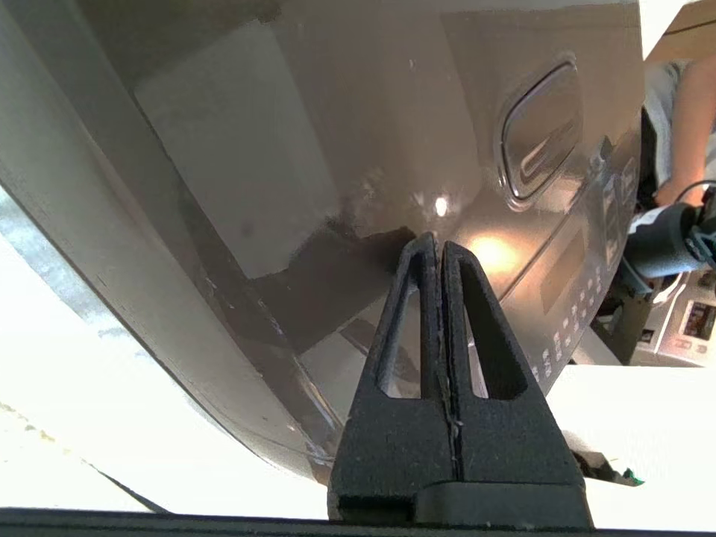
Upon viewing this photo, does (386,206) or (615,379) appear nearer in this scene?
(386,206)

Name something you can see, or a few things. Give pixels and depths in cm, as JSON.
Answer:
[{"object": "latch button", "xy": [541, 135], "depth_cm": 19.4}]

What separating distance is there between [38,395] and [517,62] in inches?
10.11

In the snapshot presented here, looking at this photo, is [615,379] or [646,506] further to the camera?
[615,379]

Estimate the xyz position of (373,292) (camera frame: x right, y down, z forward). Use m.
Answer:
(0.004, 0.007, 0.140)

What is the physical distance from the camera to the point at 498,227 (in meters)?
0.180

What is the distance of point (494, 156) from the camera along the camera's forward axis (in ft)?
0.568

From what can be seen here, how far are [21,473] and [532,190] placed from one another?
268 mm

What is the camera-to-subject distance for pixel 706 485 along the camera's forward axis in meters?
0.264

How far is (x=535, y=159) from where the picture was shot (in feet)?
0.637

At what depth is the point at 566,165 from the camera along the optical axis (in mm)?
215

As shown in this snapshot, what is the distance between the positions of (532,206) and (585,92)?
0.208ft

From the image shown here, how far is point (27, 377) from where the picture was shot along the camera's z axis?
0.234 m

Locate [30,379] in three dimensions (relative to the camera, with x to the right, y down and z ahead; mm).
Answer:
(-152, 52, 235)

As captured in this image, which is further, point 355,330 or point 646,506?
point 646,506

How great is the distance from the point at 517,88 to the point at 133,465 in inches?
10.41

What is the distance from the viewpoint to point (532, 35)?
177 mm

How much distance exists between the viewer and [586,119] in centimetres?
22.0
